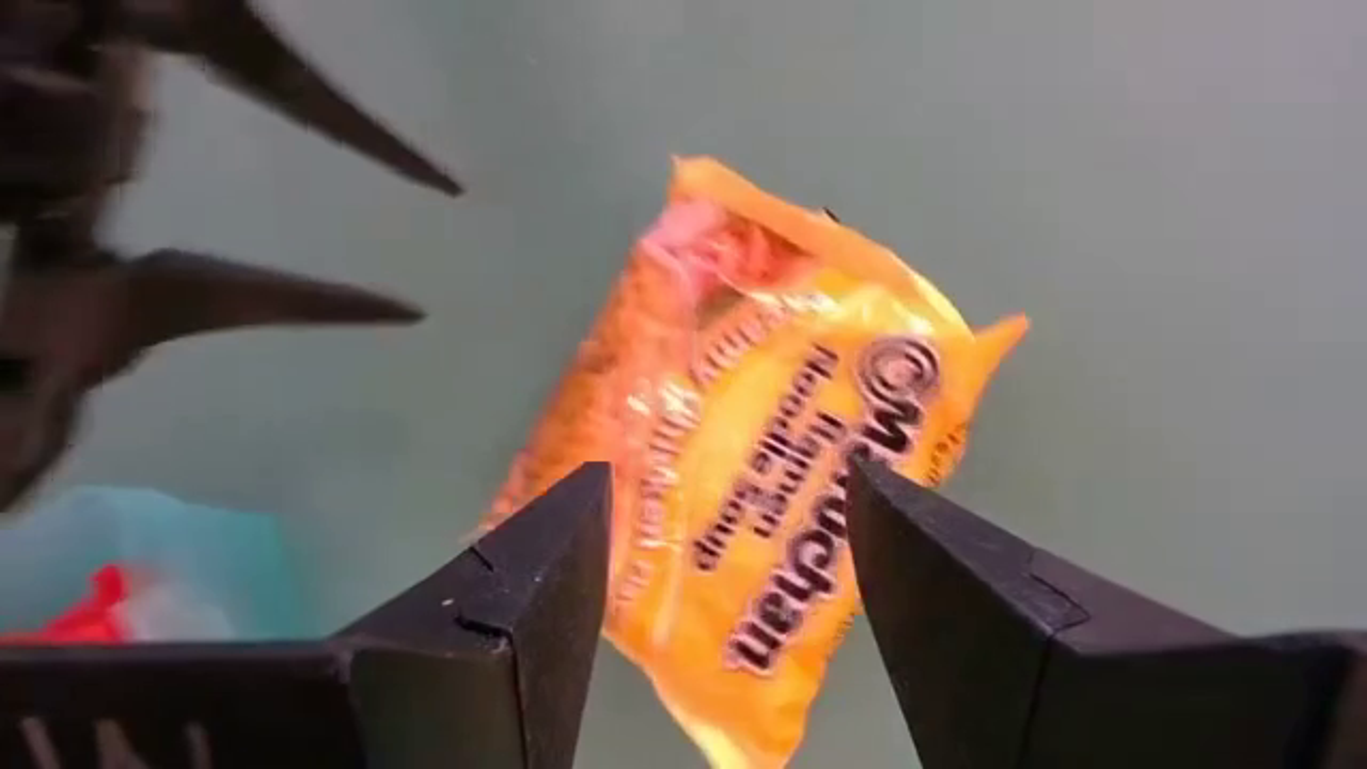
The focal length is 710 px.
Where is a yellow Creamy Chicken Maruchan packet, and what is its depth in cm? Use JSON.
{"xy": [780, 359], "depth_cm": 20.2}
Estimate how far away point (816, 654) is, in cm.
18.7
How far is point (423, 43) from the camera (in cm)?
30.7
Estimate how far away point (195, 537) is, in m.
0.242
